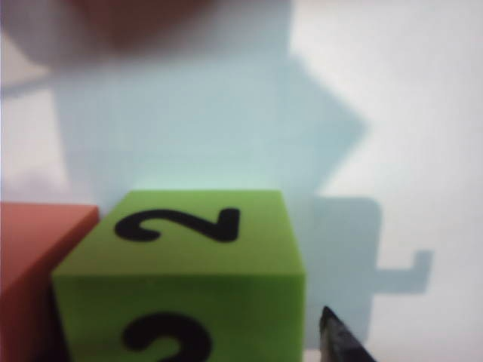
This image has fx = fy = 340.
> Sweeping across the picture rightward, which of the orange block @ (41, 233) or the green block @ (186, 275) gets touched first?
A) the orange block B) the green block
A)
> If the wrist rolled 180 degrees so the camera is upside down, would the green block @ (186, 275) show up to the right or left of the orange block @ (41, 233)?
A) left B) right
A)
